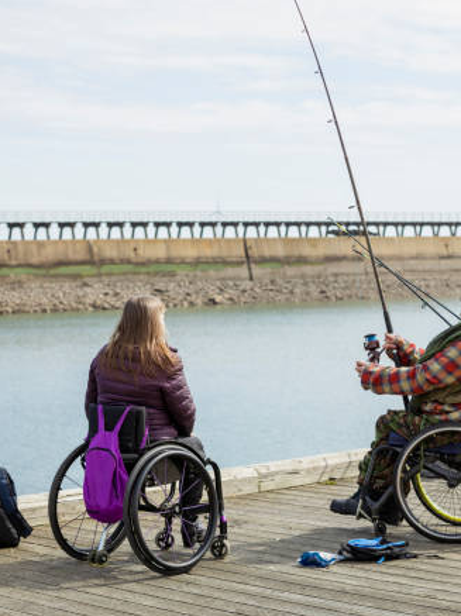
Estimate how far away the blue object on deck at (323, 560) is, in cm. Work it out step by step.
Edge pixels: (298, 558), (341, 560)
True size ≈ 17.8 cm
Size in the image = √((341 − 298)² + (560 − 558)²) = 43 px
Focal length ≈ 1090 px
Distance from the camera = focal length × true size ÷ size in the image = 1090 × 17.8 ÷ 43 = 451.2 cm
